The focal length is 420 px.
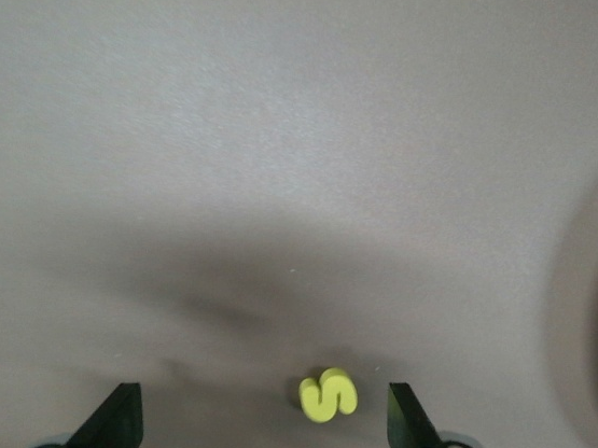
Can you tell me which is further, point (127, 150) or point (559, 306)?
point (559, 306)

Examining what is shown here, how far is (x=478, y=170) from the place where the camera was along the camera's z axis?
0.193m

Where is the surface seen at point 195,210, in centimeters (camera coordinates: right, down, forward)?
(-4.5, -0.6, 18.2)

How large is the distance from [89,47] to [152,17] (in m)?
0.029

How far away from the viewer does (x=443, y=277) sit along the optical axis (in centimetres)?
19.6

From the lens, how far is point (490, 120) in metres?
0.192

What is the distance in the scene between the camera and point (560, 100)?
0.640 feet

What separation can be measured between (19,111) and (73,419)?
0.136 meters

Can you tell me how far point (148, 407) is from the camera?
0.186 meters

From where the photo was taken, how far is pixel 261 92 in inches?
7.12

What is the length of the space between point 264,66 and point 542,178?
0.138 metres

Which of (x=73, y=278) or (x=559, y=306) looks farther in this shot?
(x=559, y=306)

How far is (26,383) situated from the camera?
0.588ft

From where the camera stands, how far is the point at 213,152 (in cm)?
18.1

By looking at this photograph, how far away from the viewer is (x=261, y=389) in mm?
191

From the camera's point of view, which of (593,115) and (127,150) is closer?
(127,150)

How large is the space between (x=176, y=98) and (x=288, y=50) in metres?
0.052

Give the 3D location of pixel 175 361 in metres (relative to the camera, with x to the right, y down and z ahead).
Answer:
(-0.056, 0.062, 0.186)

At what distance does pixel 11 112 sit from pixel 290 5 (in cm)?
12.5

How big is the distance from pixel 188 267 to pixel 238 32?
103 millimetres

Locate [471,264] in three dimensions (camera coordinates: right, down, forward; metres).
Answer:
(0.081, 0.019, 0.197)
